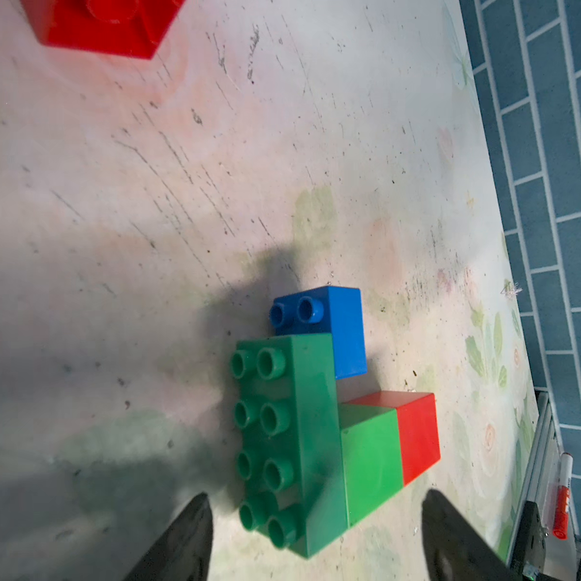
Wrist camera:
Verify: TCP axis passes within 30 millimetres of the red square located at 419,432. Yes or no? no
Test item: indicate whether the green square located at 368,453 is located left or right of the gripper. right
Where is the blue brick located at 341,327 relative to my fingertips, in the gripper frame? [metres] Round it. 0.01 metres right, then 0.03 metres up, then 0.04 metres forward
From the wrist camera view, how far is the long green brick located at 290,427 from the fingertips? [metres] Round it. ~0.02 metres
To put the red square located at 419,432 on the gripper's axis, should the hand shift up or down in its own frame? down
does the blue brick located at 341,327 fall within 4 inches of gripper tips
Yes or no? yes
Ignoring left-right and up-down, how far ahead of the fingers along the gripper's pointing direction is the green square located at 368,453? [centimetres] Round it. ~2 centimetres
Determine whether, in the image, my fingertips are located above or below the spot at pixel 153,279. below
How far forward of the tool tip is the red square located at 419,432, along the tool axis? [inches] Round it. ~2 inches
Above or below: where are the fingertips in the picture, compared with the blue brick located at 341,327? below
